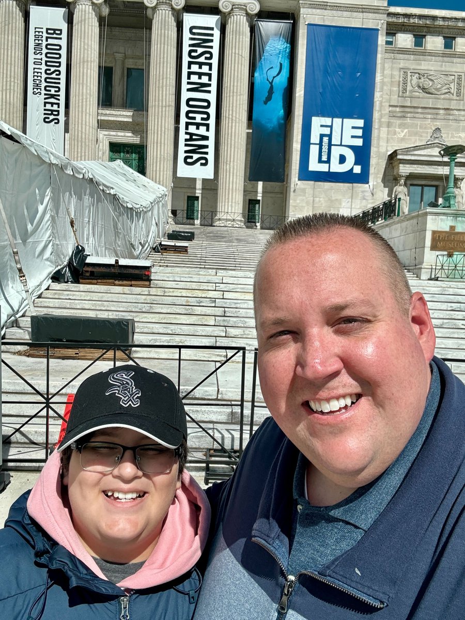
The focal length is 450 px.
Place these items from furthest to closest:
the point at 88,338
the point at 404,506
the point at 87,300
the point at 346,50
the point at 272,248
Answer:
the point at 346,50, the point at 87,300, the point at 88,338, the point at 272,248, the point at 404,506

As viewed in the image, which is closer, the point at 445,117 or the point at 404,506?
the point at 404,506

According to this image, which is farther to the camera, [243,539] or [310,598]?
[243,539]

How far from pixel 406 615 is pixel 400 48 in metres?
38.6

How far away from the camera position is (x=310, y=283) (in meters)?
1.18

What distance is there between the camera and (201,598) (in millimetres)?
1518

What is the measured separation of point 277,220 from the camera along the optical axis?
112 ft

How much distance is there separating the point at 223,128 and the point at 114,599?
104 feet

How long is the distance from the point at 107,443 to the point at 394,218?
16.6 meters

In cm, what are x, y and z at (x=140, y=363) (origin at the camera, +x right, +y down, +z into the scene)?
(-151, 88, 739)

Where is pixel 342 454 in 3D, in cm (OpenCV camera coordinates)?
(28, 37, 114)

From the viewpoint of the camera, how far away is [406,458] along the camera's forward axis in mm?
1175

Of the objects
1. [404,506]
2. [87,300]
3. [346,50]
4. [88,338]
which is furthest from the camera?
[346,50]

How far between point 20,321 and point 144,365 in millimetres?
2964

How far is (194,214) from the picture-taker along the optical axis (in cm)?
3475

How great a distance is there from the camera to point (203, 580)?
1.61m

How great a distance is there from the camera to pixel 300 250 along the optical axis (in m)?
1.24

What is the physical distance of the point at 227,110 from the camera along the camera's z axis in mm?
30375

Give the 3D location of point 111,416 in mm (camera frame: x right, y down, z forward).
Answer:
(-430, 378, 1589)

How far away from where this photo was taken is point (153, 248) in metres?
19.8

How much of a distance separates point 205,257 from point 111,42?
26.2 meters

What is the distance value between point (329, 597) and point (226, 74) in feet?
111

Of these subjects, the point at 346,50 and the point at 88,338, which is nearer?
the point at 88,338
